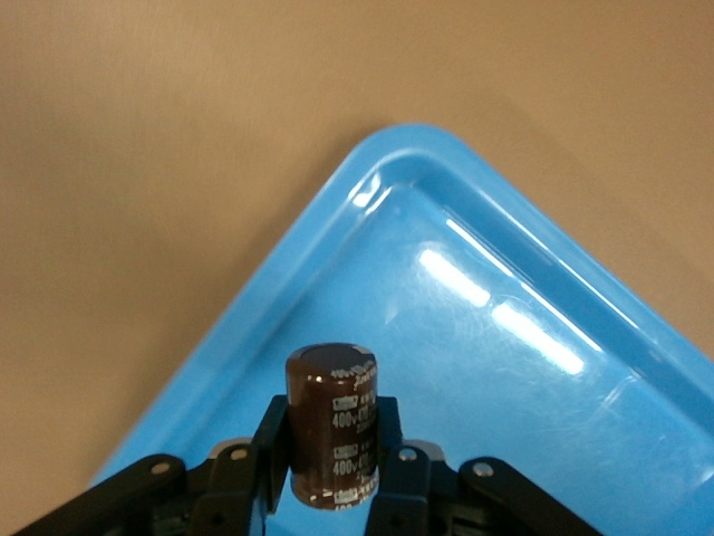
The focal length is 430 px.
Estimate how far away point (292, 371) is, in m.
0.134
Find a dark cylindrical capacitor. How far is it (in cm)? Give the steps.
Pixel: (330, 376)
Edge pixels: (331, 344), (331, 508)
Size in the image = 508 − 344 = 164 px
Physical size ≈ 5.1 cm
Depth = focal length × physical size ÷ size in the image = 430 × 5.1 ÷ 164 = 13.4 cm
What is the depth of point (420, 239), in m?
0.226
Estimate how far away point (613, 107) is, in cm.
22.7
